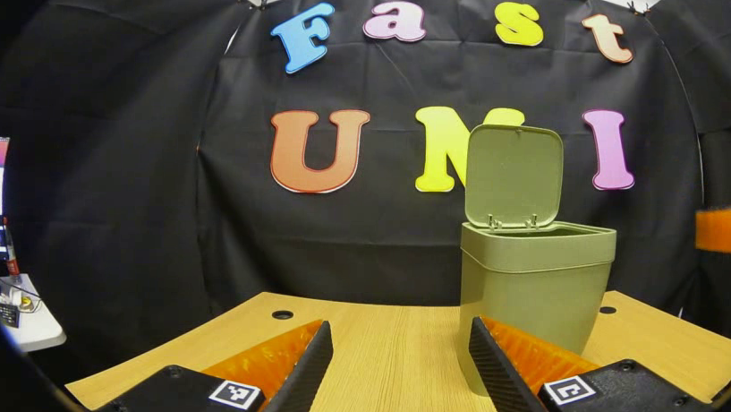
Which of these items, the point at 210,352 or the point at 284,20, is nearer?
the point at 210,352

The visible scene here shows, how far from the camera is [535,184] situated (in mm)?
413

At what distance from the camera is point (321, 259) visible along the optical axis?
781 millimetres

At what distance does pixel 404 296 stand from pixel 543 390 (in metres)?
0.725

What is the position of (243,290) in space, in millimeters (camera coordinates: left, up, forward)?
(387, -294, 804)

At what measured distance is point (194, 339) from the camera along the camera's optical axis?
0.421m

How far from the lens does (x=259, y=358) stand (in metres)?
0.102

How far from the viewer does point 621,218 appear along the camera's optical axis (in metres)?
0.600

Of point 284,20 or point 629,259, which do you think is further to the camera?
point 284,20

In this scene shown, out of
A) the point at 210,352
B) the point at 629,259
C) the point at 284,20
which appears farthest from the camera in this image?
the point at 284,20

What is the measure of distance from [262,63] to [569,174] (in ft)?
3.467

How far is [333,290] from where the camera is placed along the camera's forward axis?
78.0 centimetres

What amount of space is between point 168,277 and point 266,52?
86.6cm

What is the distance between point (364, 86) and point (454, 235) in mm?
559

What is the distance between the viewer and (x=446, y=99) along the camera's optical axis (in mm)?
761

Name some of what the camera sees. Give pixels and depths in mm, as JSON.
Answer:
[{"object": "wooden desktop", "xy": [390, 360], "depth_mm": 410}, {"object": "green desktop bin", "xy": [532, 294], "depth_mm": 254}]

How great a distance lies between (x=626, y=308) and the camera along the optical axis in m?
0.446

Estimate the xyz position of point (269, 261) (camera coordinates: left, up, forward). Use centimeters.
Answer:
(28.7, -18.5, 80.3)
